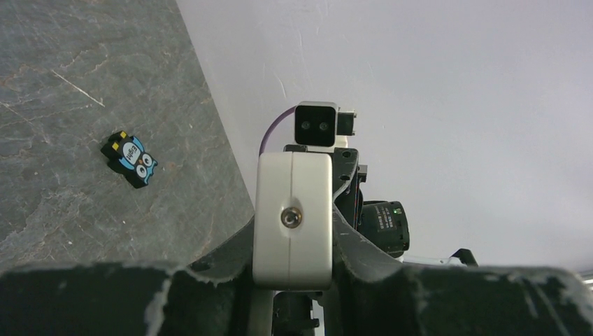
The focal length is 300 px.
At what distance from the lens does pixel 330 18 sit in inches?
27.13

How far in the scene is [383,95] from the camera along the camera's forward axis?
704 mm

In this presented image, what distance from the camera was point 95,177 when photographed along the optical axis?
13.98 inches

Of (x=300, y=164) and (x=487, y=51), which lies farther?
(x=487, y=51)

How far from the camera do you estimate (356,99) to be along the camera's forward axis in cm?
71.4

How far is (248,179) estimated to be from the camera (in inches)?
30.71

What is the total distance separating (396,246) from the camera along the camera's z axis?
0.32 m

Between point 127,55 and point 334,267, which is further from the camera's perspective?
point 127,55

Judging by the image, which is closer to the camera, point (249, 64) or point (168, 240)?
point (168, 240)

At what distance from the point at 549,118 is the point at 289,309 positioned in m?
0.68

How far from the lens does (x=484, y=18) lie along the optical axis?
0.64 metres

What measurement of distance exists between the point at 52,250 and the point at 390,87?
0.66m

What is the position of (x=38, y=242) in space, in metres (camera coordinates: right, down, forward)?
(-0.244, 0.068, 0.278)

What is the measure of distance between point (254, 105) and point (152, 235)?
429 mm

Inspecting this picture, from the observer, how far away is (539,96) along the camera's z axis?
2.146 feet

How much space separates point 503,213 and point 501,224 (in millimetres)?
29

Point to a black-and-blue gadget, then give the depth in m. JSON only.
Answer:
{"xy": [131, 158], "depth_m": 0.393}

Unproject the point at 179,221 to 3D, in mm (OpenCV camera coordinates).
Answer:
(-193, 83, 477)
